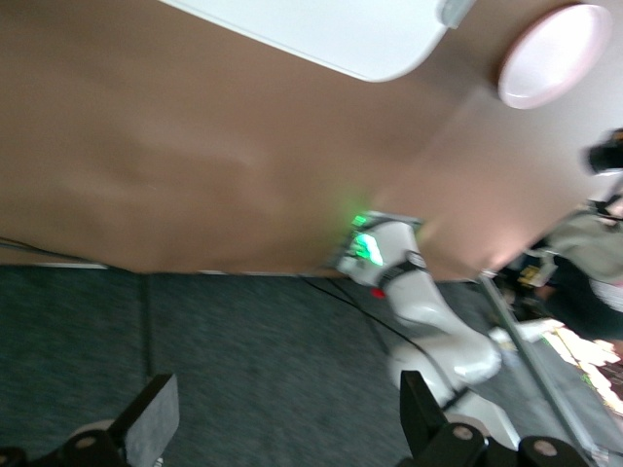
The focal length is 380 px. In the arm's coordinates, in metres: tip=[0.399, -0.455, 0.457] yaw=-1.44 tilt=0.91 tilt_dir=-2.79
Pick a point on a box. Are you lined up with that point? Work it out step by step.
Box: pixel (321, 30)
Going straight down, the gripper lands: above the image
Offset right in the image ~ 0.110 m
Offset up in the image ~ -0.016 m
Image right, in the arm's axes = (cos(yaw), sin(yaw)) = (cos(-1.44), sin(-1.44)) = (0.130, -0.991)
Image up, in the arm's axes = (-sin(yaw), cos(yaw)) = (0.991, 0.130)
Move = offset right * image right + offset up * image up = 0.110 * (0.130, -0.991) + (-0.016) * (0.991, 0.130) = (-0.002, -0.111) m
Target = tip + move = (0.399, -0.455) + (-0.002, -0.111) = (0.397, -0.566) m
Length of the move = sqrt((-0.002)**2 + (-0.111)**2) = 0.111 m
Lined up (within 0.02 m)? 0.111 >= 0.02, so no
